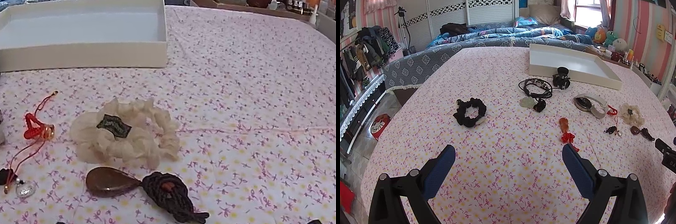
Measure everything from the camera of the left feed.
Tell me how long the brown teardrop stone pendant at (x=109, y=182) is, end to end. Round it.
0.04 m
Is the brown teardrop stone pendant at (x=109, y=182) nearer to the camera than the shallow white rectangular tray at (x=78, y=56), or the other way round?
the brown teardrop stone pendant
Say how far the brown teardrop stone pendant at (x=109, y=182) is from the shallow white rectangular tray at (x=78, y=56). Round it.
0.19 m
